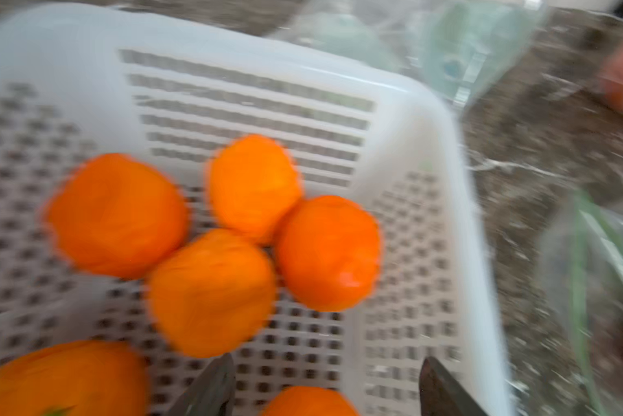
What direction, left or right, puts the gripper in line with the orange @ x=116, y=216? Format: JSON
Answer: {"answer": "left"}
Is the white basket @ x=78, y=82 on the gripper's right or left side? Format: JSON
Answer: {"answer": "left"}
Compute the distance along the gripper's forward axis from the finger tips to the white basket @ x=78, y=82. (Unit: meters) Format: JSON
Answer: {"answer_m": 0.123}
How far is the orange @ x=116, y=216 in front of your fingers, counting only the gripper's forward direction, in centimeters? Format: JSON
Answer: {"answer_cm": 6.9}
